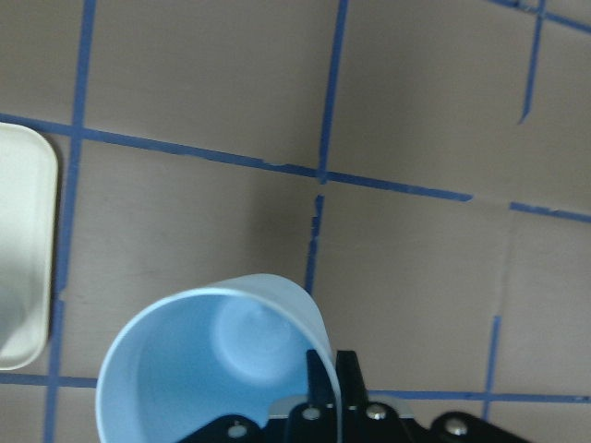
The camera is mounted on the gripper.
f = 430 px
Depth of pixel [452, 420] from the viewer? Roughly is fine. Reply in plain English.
About 11 cm.
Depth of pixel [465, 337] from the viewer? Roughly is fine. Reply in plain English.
About 51 cm.
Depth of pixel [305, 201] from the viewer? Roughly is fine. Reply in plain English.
About 46 cm.
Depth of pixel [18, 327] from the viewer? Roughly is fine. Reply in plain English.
About 40 cm.
